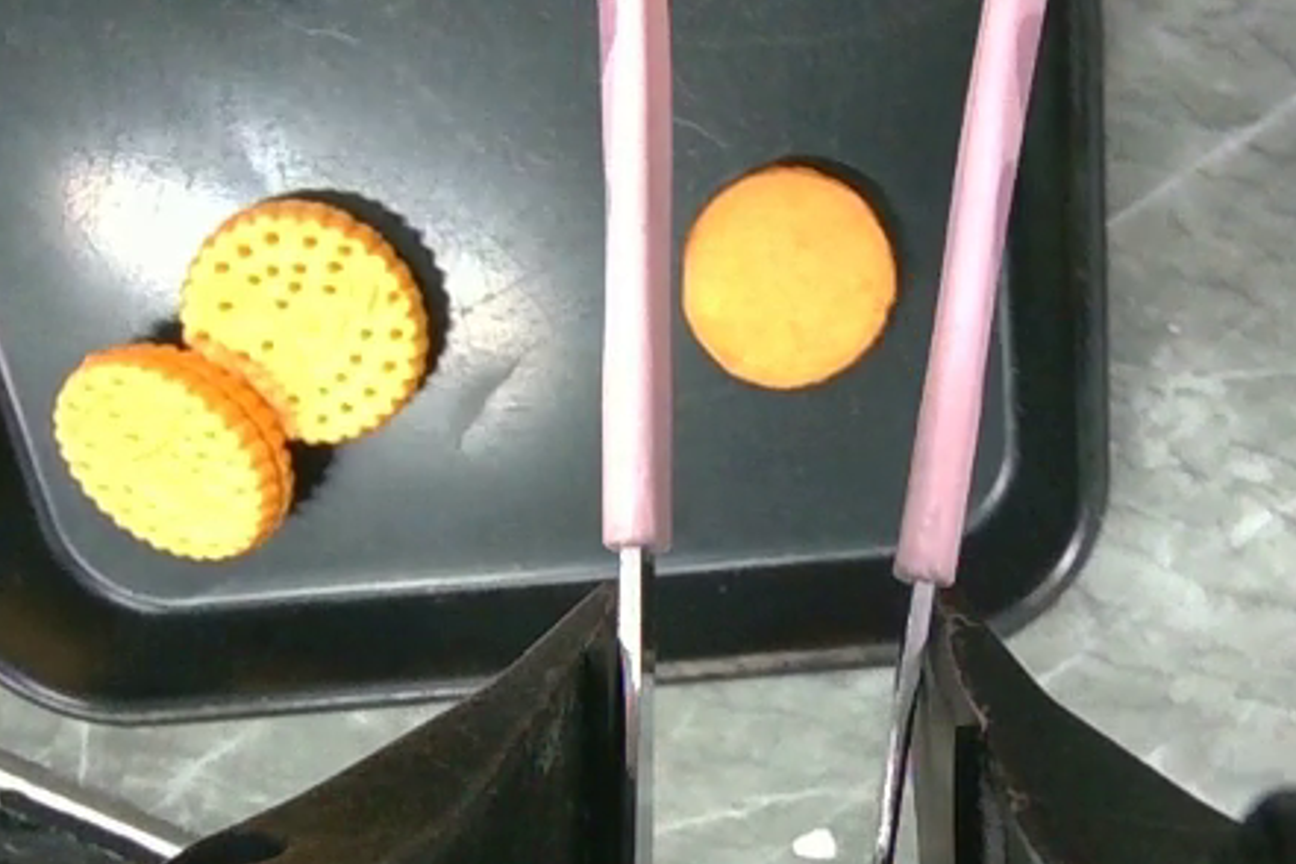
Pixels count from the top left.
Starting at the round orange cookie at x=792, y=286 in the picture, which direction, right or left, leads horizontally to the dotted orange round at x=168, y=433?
Left.
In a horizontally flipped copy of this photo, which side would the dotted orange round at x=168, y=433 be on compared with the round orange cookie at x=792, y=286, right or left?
Right.
